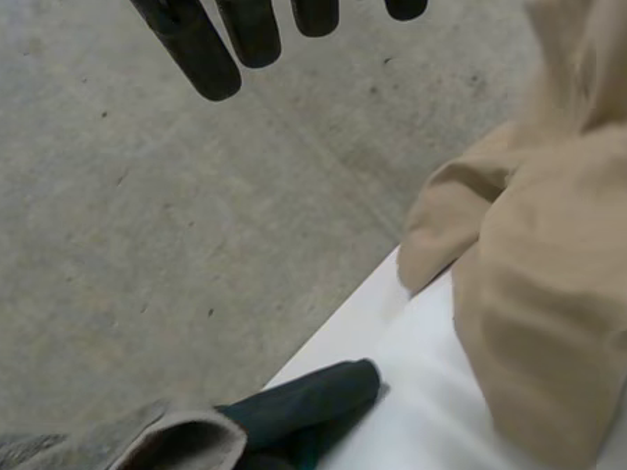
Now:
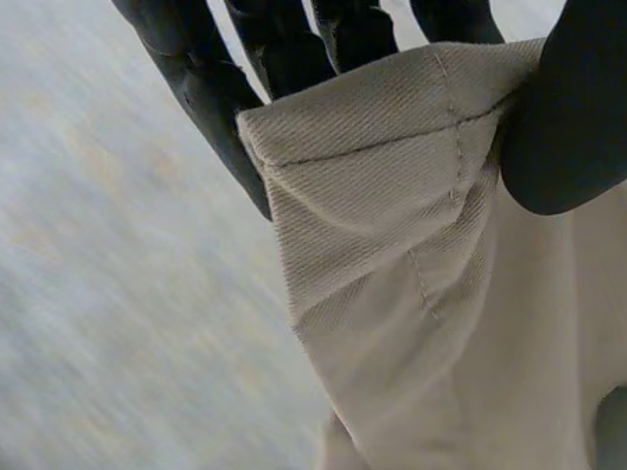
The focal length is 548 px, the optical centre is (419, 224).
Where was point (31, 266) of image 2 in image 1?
out of view
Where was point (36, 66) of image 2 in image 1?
out of view
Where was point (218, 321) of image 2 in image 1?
[40, 288]
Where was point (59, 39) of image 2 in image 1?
out of view
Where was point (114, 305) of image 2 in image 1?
out of view
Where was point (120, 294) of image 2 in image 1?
out of view
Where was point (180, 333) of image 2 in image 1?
out of view
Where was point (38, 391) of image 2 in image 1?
out of view
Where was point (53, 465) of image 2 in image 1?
out of view
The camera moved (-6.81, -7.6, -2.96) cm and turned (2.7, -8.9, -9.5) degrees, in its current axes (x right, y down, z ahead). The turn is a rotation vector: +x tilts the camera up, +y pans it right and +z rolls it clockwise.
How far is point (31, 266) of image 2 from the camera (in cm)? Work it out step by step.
In image 1: out of view, so can't triangulate
Estimated depth ≈ 56.9 cm
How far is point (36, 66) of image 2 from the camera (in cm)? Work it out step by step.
In image 1: out of view, so can't triangulate
Estimated depth ≈ 57.0 cm
